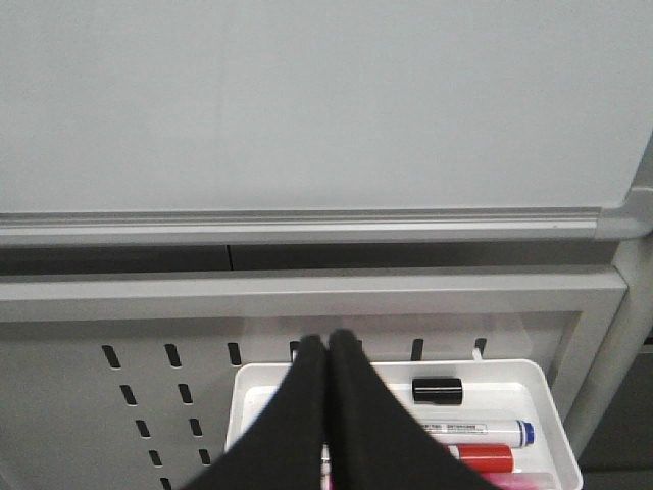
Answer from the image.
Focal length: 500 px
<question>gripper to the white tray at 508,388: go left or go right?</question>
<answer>right</answer>
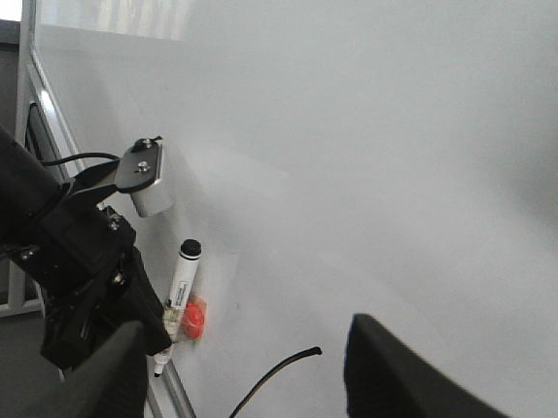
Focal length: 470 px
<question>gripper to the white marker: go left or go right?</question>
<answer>left</answer>
